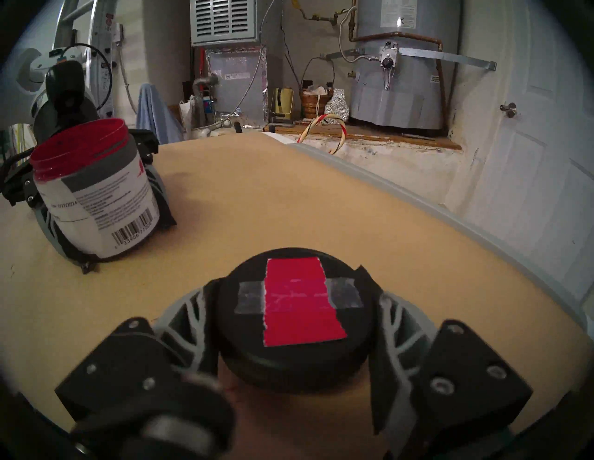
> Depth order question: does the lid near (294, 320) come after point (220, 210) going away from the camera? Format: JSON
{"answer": false}
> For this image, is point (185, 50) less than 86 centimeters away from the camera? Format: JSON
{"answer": false}
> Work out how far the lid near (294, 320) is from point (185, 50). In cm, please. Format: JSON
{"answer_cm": 188.9}
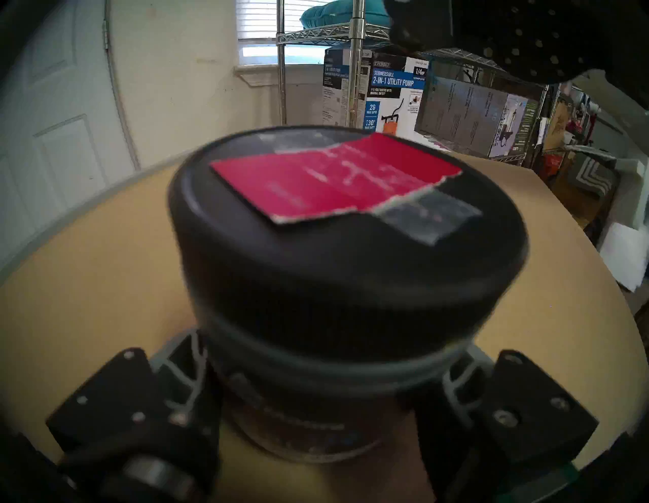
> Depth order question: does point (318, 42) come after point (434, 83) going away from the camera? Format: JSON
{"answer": false}
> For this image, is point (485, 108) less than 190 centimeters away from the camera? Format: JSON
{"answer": true}
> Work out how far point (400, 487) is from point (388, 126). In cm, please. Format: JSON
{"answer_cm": 75.6}
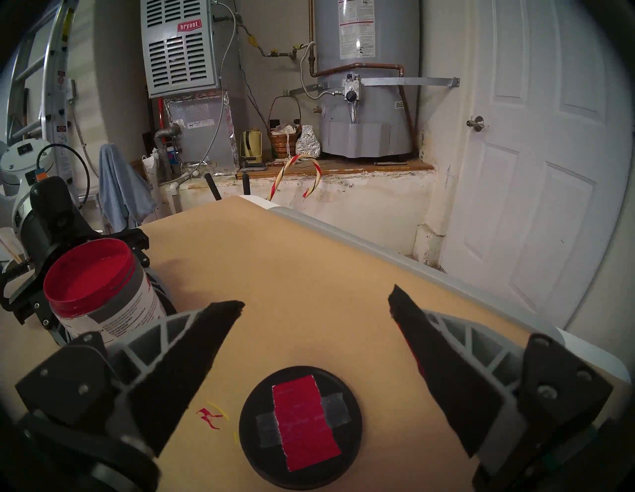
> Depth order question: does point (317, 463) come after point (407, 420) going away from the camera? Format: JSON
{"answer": false}
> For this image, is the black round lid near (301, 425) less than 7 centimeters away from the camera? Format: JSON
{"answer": false}
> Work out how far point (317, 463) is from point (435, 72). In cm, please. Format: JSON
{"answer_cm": 166.6}
